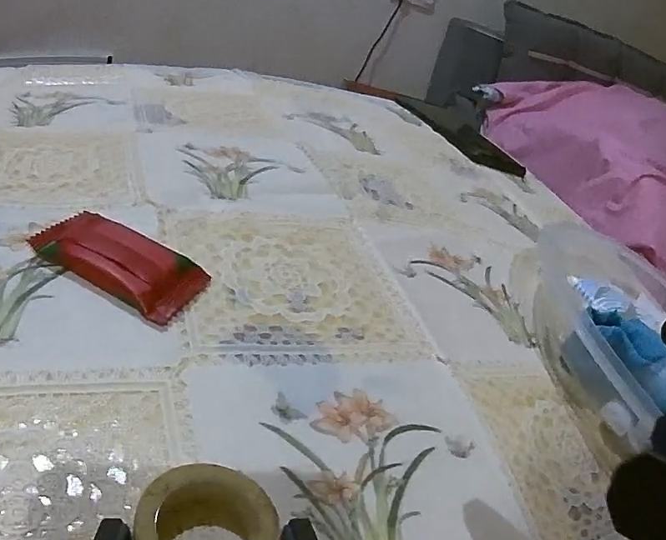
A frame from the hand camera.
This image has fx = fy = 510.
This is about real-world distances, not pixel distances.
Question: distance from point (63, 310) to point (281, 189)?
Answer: Approximately 15.6 centimetres

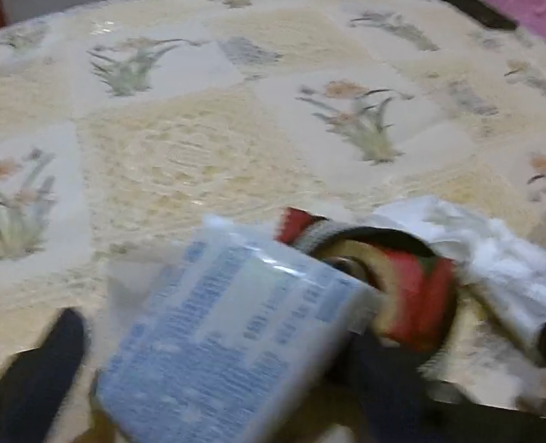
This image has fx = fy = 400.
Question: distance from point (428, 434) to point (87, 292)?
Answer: Approximately 12.8 centimetres

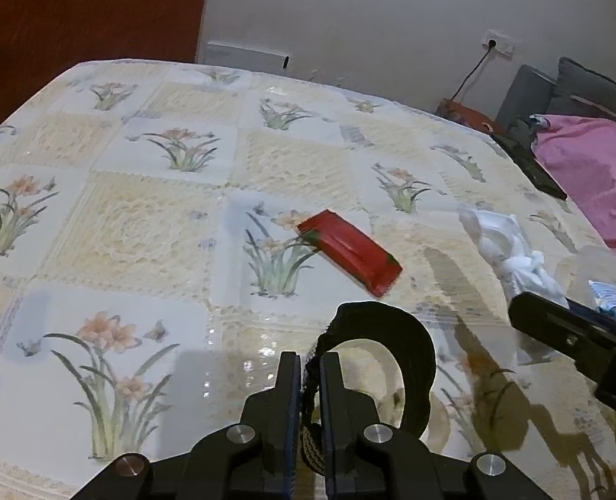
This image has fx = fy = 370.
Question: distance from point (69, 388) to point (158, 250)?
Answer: Approximately 9.8 centimetres

